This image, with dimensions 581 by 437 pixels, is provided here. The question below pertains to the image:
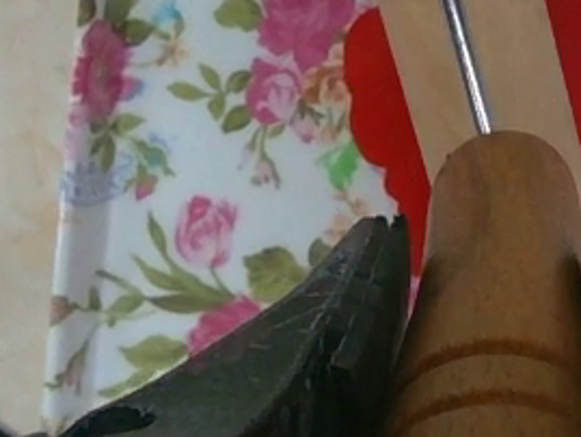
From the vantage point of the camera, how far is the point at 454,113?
0.228 m

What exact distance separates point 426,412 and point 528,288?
0.027 metres

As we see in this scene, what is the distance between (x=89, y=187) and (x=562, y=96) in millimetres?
121

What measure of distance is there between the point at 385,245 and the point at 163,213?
0.451 feet

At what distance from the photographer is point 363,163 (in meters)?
0.264

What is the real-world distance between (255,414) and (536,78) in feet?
0.540

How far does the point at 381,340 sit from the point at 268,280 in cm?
15.3

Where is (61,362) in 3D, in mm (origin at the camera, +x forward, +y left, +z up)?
(257, 54, -35)

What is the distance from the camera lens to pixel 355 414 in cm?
10.3

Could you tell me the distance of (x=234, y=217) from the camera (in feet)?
0.868

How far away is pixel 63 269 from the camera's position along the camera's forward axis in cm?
25.3

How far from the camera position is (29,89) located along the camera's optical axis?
25.4 centimetres

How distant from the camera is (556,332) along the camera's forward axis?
109 mm

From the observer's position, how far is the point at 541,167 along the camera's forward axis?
0.148m

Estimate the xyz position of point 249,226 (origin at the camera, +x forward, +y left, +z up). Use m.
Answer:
(0.266, 0.010, -0.002)

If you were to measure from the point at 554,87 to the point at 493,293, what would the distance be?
0.404 feet

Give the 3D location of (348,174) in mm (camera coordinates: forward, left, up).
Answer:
(264, -17, 12)

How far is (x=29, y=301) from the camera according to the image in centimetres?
26.8
